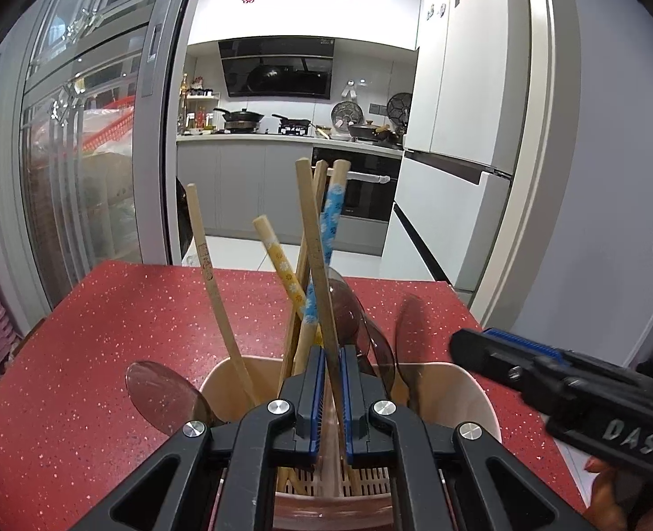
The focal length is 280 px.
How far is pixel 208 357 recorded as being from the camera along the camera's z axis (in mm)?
299

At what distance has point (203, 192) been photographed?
1864 mm

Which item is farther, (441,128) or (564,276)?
(441,128)

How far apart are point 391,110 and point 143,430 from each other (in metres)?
2.397

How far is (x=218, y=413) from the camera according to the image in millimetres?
122

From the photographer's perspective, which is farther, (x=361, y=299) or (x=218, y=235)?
(x=218, y=235)

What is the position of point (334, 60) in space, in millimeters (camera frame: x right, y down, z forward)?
(53, -1683, 1802)

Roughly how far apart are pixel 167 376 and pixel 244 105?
2454 mm

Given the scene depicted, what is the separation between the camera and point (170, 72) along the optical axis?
13.62 inches

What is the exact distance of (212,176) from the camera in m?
1.809

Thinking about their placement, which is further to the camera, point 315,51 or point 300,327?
point 315,51

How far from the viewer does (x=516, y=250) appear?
0.369 m

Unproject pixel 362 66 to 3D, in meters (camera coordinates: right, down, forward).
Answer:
(0.277, -1.641, 1.814)

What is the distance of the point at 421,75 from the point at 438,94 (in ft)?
1.128

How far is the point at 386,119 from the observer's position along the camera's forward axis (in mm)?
2010

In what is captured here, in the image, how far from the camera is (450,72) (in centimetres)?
64.0

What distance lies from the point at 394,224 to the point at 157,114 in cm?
112.9

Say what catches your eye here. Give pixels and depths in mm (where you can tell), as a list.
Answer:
- glass sliding door (86, 155)
- plain wooden chopstick (313, 246): 105 mm
- fridge (460, 111): 591 mm
- pale pink utensil holder (473, 393): 137 mm
- red speckled table (109, 335): 291 mm
